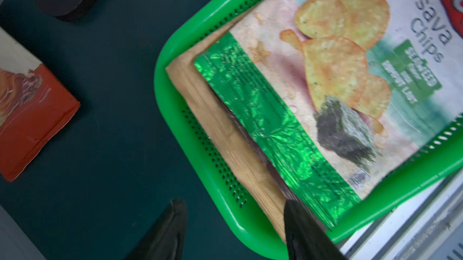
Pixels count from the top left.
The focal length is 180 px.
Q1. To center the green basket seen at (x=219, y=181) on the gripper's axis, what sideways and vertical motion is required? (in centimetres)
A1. 1.7 centimeters left, then 6.6 centimeters down

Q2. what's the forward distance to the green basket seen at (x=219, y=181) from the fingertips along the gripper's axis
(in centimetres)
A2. ~7.9 centimeters

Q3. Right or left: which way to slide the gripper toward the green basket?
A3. Left

